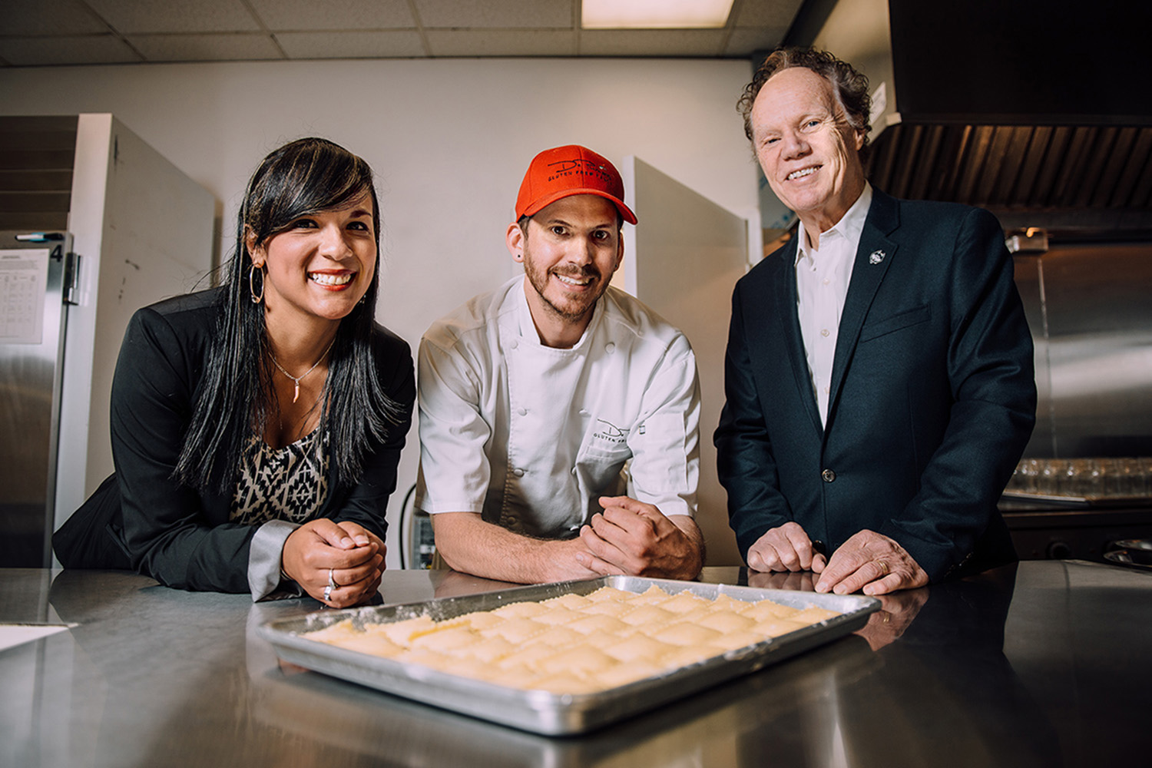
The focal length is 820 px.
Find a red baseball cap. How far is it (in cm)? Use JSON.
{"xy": [571, 180], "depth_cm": 147.6}
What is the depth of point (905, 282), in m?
1.397
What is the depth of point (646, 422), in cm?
158.7
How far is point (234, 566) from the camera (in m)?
1.093
